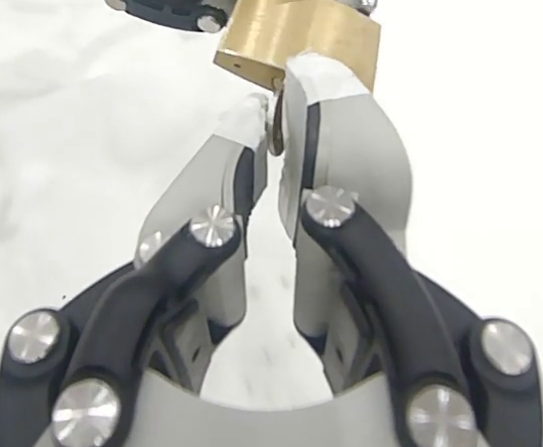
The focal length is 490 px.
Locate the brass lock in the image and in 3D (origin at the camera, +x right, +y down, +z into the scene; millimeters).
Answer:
[299,36], at (9, -52, 131)

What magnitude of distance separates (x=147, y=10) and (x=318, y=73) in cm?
7.8

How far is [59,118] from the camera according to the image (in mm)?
280

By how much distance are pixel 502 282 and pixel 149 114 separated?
219 mm

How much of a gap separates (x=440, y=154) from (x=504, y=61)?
0.093m

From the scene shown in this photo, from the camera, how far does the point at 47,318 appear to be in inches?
3.07

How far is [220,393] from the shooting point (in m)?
0.248

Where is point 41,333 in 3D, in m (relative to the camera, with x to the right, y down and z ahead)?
(-0.035, 0.017, 0.077)

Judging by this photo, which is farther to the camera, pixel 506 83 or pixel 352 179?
pixel 506 83

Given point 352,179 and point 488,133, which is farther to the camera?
point 488,133

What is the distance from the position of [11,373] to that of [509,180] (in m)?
0.291

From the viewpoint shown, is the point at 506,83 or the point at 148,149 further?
the point at 506,83

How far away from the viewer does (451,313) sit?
0.085 metres

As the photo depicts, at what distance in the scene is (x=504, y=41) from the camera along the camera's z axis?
32.7 cm

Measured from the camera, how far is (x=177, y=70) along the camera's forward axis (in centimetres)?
29.4

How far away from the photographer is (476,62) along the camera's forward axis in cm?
31.9

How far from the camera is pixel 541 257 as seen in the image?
0.938 ft

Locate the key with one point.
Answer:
(278, 125)

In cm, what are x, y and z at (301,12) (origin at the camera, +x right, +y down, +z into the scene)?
(1.0, -6.0, 13.1)
